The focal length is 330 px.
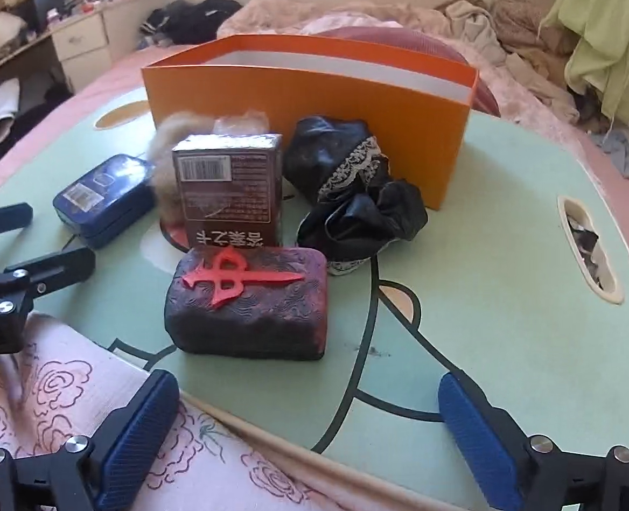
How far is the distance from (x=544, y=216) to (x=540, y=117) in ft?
2.08

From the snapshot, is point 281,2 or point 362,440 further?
point 281,2

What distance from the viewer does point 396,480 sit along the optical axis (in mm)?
101

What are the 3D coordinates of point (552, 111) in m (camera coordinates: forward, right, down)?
(0.818, 0.780, -0.494)

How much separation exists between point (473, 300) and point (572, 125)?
1088 mm

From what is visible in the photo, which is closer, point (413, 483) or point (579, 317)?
point (413, 483)

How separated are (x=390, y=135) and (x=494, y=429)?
0.16m

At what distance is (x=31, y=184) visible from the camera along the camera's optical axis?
0.24 meters

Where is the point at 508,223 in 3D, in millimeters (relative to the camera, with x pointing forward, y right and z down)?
(202, 133, -25)

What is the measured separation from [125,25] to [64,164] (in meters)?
1.54

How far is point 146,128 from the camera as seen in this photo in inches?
11.50

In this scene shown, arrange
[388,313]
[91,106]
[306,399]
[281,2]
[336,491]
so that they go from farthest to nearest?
[281,2]
[91,106]
[388,313]
[306,399]
[336,491]

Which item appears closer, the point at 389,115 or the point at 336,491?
the point at 336,491

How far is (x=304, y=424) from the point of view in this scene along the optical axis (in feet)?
0.38

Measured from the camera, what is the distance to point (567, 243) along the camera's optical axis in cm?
19.3

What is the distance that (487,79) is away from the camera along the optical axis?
0.70 metres

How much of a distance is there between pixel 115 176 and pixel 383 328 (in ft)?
0.52

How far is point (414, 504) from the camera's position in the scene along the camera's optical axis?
91mm

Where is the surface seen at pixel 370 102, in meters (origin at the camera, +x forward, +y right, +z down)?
(0.168, 0.031, -0.084)

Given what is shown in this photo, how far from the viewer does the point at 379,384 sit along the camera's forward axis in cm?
12.9

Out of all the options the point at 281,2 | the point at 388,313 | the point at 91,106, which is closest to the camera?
the point at 388,313

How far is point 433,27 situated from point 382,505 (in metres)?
1.32

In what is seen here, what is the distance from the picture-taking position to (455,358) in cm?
13.6
